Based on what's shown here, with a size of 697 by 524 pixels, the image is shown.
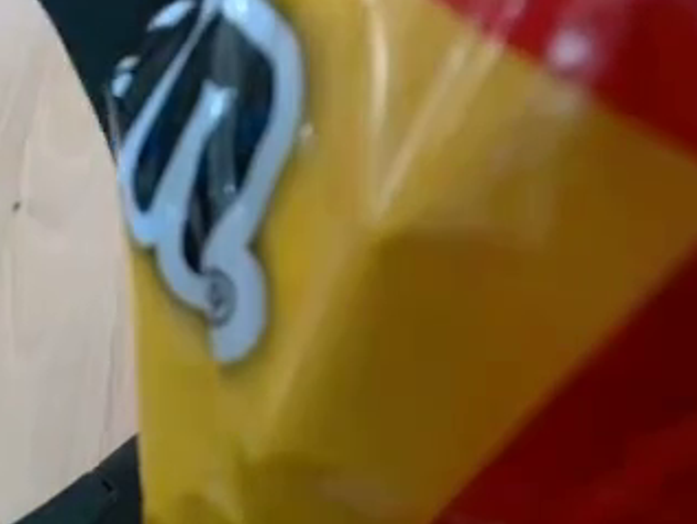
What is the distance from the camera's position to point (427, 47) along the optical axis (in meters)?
0.049

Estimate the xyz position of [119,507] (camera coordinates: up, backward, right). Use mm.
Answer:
(-25, -68, -23)

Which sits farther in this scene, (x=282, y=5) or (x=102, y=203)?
(x=102, y=203)

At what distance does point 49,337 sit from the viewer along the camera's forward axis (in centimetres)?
23.7

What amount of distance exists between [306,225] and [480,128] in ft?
0.044

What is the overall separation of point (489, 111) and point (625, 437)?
23 mm

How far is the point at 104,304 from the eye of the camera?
0.818 ft

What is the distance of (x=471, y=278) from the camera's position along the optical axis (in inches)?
1.88

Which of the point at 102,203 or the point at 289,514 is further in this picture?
the point at 102,203

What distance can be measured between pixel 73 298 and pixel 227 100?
0.713 feet

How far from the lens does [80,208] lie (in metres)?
0.277

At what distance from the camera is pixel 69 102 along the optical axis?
0.318 meters

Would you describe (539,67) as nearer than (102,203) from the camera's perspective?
Yes

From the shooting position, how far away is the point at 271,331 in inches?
2.06

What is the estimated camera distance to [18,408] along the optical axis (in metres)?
0.219

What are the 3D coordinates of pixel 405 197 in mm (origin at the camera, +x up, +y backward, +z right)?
(4, -47, 4)

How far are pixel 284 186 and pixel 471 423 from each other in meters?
0.022

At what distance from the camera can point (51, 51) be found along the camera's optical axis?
0.340 meters

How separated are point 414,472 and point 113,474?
0.129 feet

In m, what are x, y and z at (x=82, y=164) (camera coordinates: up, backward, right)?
(0.042, -0.294, -0.113)

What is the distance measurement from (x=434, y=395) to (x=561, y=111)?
0.066 ft
